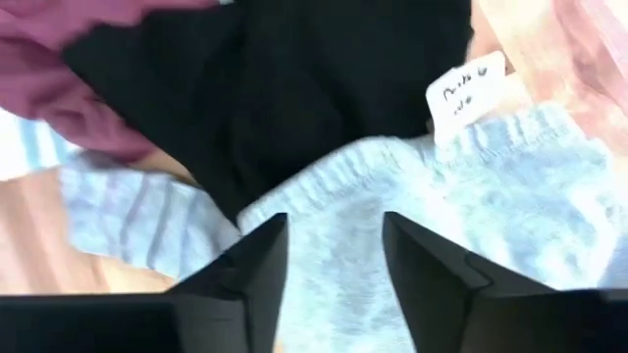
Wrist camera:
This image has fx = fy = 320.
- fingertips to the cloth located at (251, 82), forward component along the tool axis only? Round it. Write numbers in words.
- Eight centimetres.
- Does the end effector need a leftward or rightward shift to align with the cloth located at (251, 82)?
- Left.
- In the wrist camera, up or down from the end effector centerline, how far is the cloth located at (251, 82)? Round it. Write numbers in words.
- Four centimetres up.
